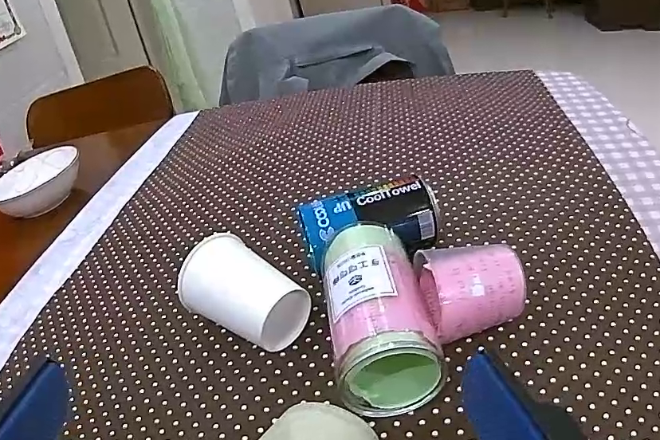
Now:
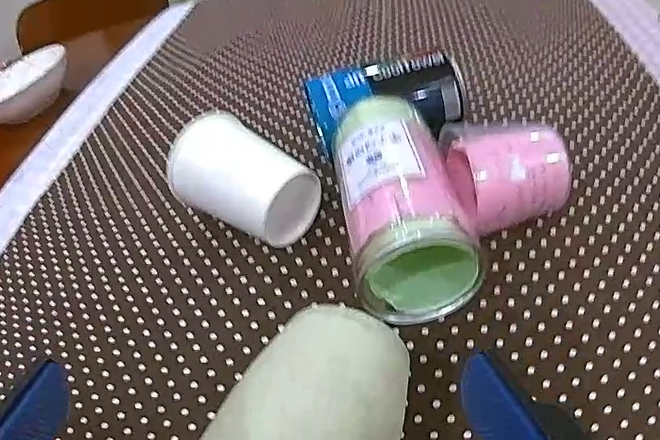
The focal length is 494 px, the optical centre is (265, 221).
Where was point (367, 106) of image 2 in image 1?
[352, 232]
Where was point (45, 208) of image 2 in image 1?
[60, 303]
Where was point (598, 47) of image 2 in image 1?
[567, 159]
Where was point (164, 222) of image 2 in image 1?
[171, 325]
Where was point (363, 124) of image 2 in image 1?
[348, 250]
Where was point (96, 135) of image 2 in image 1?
[107, 237]
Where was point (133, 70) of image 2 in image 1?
[141, 177]
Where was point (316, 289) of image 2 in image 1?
[305, 388]
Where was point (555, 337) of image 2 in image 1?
hidden
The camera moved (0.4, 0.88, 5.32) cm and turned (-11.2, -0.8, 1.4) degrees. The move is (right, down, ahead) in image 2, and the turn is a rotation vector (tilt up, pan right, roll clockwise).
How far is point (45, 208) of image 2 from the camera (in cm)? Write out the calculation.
In image 1: (60, 303)
Lens distortion: too large to triangulate
Estimated depth: about 45.0 cm
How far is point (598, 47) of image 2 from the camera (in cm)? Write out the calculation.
In image 1: (567, 159)
Lens distortion: too large to triangulate
Estimated depth: about 39.0 cm
